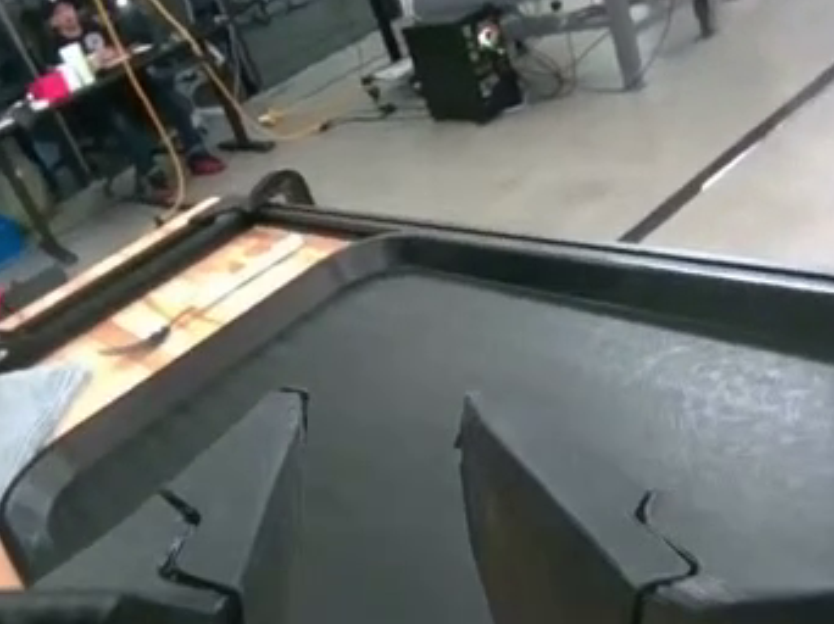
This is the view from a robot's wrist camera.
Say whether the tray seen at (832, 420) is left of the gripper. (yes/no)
No
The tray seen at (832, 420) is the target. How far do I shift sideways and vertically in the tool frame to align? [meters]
Right by 0.195 m, down by 0.102 m
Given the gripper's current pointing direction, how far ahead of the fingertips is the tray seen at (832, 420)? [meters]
0.185 m
